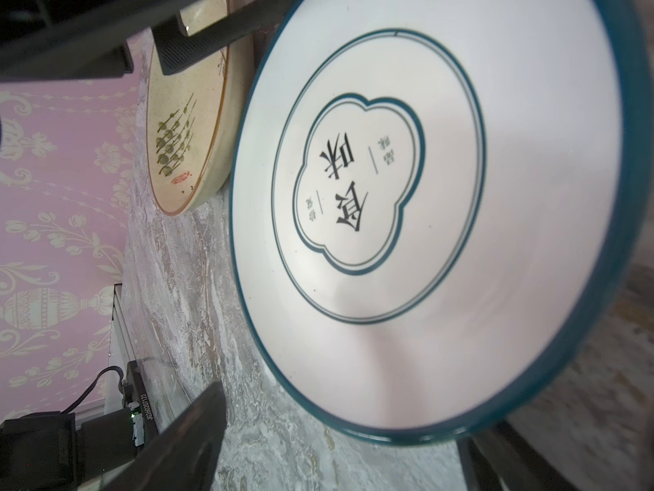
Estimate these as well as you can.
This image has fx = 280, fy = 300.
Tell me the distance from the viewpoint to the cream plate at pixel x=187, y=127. 10.2 inches.
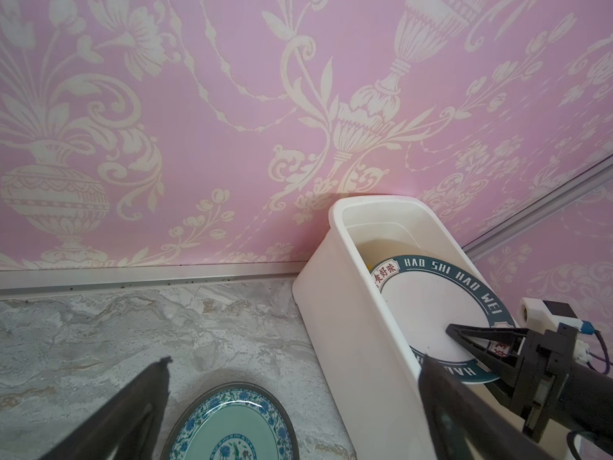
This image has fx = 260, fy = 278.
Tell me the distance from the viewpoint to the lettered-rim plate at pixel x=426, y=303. 14.5 inches.
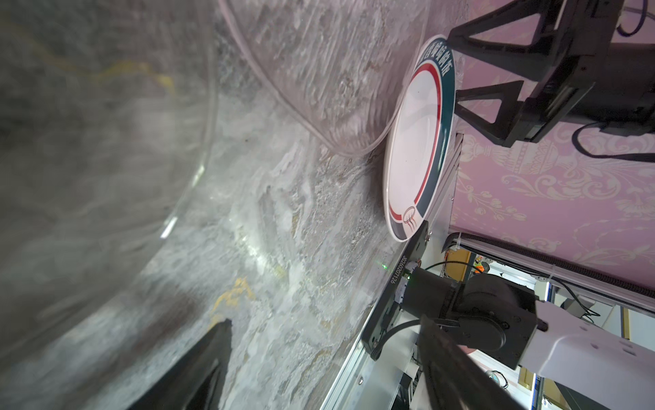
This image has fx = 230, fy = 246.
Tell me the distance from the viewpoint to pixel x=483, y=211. 22.3 inches.
